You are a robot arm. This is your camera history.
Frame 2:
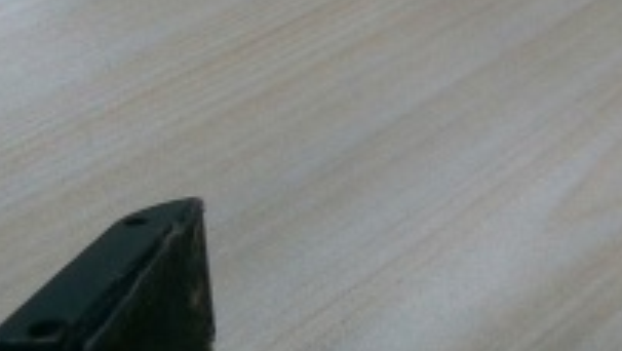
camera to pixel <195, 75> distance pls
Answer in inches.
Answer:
6.4 inches
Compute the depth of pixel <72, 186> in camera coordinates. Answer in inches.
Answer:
5.7 inches
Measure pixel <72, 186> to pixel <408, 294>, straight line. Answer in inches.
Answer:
2.9 inches
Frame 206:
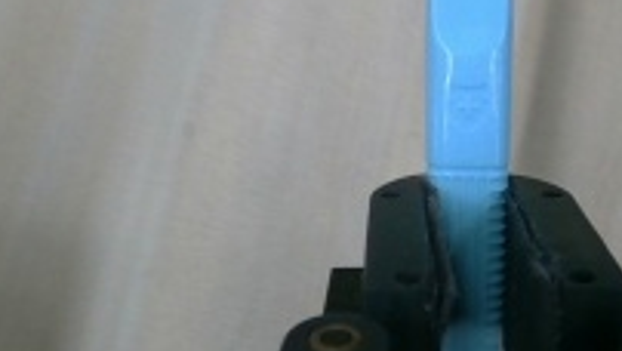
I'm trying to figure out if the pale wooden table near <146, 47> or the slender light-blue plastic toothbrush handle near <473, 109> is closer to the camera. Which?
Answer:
the slender light-blue plastic toothbrush handle
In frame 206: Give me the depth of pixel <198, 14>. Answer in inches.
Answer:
7.4 inches
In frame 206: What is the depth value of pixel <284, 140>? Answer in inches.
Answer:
7.0 inches
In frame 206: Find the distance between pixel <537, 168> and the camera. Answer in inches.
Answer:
6.5 inches
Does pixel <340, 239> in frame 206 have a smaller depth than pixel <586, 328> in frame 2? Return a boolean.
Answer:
false
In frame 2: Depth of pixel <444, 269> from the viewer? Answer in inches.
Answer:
5.1 inches
